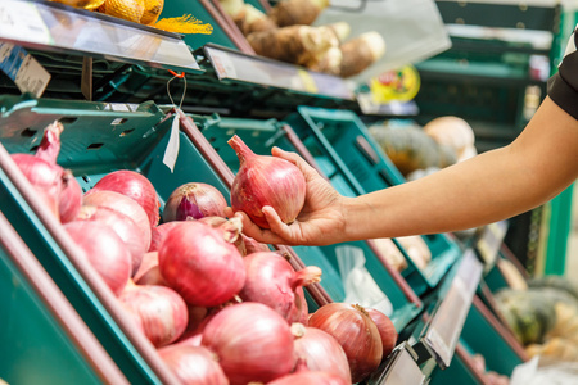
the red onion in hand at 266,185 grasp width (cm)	7.2
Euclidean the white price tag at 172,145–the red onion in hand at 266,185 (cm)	14.4
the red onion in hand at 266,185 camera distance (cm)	96.2
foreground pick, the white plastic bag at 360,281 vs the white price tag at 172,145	white price tag
